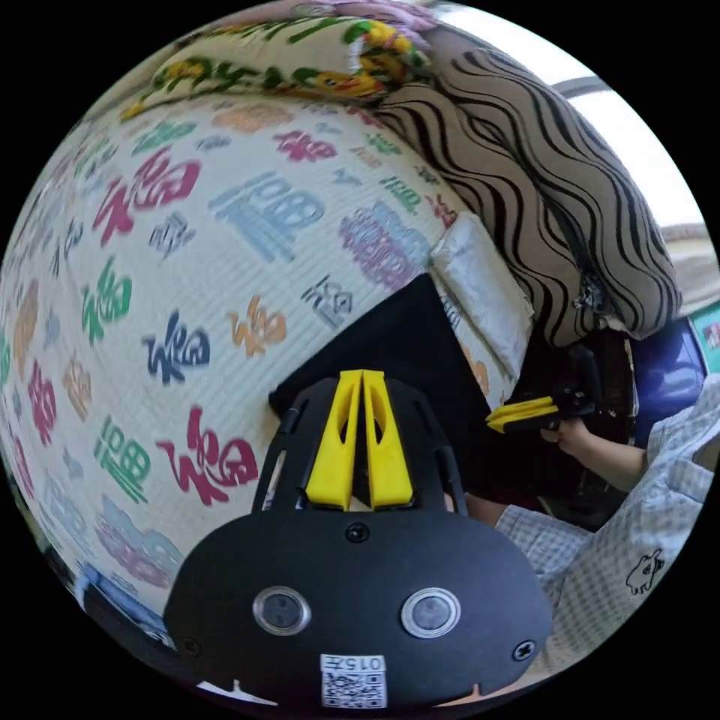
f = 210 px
[request] In this picture, how far from the camera is pixel (222, 337) in centimetres? No need to be exact. Format: JSON
[reply] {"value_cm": 22}
[request] whether pixel (442, 368) is farther from the viewer than pixel (196, 300)
Format: JSON
[reply] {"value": true}
[request] Estimate how far from the lens pixel (262, 403) is. (Unit: centimetres) No need to be exact. Format: JSON
[reply] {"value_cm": 24}
[request] Now find how far pixel (222, 337) is from pixel (523, 306). (Unit: centimetres) No need to be exact. Format: JSON
[reply] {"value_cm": 80}
[request] At what distance from the camera does pixel (523, 306) appear in centimetres? No need to be exact. Format: JSON
[reply] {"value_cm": 56}
[request] What's the length of the vector from pixel (298, 191) to pixel (196, 300) in centimetres? No need to be exact. Format: JSON
[reply] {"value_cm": 24}
[request] What distance separates pixel (199, 348) from the camera in centimetres? No need to be exact. Format: JSON
[reply] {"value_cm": 21}
[request] What's the depth of pixel (298, 191) in this frame in centimetres? No need to be exact. Format: JSON
[reply] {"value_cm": 27}
